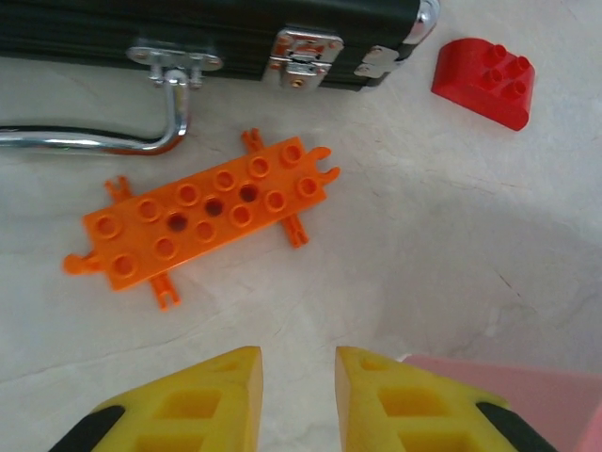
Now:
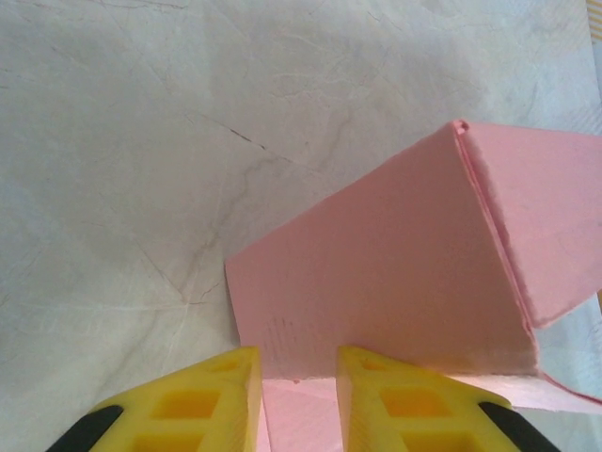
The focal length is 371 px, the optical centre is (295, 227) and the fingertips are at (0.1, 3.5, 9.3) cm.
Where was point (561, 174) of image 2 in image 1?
out of view
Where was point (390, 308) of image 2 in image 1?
out of view
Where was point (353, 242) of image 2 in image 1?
out of view
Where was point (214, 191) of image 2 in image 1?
[477, 313]
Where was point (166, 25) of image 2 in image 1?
[480, 202]
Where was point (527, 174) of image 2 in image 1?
out of view
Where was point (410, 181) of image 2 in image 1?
out of view
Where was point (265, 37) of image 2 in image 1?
[541, 220]
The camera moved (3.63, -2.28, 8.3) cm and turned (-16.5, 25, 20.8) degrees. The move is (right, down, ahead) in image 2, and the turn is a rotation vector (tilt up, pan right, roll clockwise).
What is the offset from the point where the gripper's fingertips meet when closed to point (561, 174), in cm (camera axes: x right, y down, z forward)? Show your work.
In image 1: out of view, so can't triangulate
Depth ≈ 8.7 cm
Right of the camera = (x − centre x) × depth ÷ focal length = (561 − 295) × 8.7 ÷ 371 = 6.2 cm
Down from the camera = (y − centre y) × depth ÷ focal length = (174 − 227) × 8.7 ÷ 371 = -1.2 cm
From the fingertips = (right, down, depth) − fingertips = (6.2, -1.2, 8.7) − (0.1, 3.5, 9.3) = (6.1, -4.7, -0.6) cm
Would closing now pinch that exact spot? no
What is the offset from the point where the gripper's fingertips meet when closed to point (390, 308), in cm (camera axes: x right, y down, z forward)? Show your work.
In image 1: out of view, so can't triangulate
Depth ≈ 8.2 cm
Right of the camera = (x − centre x) × depth ÷ focal length = (390 − 295) × 8.2 ÷ 371 = 2.1 cm
Down from the camera = (y − centre y) × depth ÷ focal length = (308 − 227) × 8.2 ÷ 371 = 1.8 cm
From the fingertips = (right, down, depth) − fingertips = (2.1, 1.8, 8.2) − (0.1, 3.5, 9.3) = (2.0, -1.7, -1.1) cm
Would closing now pinch that exact spot? no
